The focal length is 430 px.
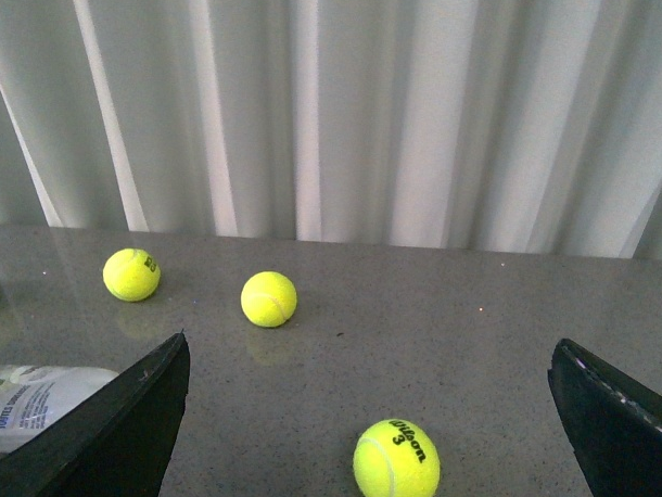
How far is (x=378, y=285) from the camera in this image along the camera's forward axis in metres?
0.61

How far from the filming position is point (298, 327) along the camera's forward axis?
53.2 centimetres

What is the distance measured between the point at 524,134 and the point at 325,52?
309mm

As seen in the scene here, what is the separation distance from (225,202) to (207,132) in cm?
11.6

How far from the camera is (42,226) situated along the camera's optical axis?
2.452 ft

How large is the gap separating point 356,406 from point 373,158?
0.39m

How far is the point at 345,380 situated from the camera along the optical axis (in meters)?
0.46

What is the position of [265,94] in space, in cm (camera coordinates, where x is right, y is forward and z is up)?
(-9.5, 62.7, 22.3)

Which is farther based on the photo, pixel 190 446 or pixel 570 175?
pixel 570 175

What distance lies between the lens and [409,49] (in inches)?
22.74

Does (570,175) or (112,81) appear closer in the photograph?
(112,81)

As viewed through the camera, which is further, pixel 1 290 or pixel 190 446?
pixel 1 290

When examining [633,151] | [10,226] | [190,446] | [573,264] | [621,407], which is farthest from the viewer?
[10,226]

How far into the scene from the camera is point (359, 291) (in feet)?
1.98

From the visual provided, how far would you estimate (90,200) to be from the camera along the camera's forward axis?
745 mm

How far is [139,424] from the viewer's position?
78 millimetres

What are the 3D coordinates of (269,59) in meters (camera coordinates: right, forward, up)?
(-0.086, 0.605, 0.266)

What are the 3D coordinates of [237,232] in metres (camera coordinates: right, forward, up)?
(-0.159, 0.734, 0.027)

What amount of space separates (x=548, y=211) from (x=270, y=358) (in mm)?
494

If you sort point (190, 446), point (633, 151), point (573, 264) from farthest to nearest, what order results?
1. point (573, 264)
2. point (633, 151)
3. point (190, 446)

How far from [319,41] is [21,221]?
0.63 metres

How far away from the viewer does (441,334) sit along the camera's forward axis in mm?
526

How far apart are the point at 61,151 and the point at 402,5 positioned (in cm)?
55.8
